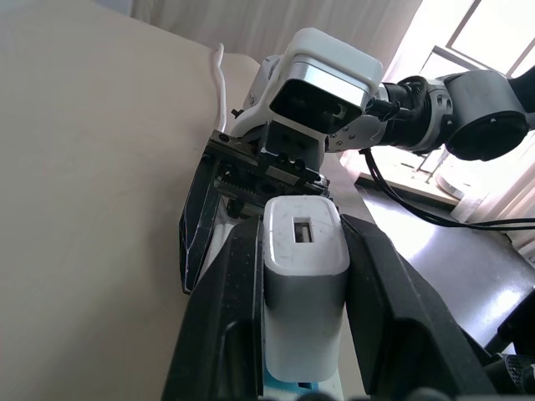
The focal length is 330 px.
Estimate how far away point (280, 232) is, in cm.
9.0
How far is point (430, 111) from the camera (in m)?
0.265
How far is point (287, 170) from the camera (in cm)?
18.0
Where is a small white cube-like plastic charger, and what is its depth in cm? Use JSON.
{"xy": [304, 293], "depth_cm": 8.2}
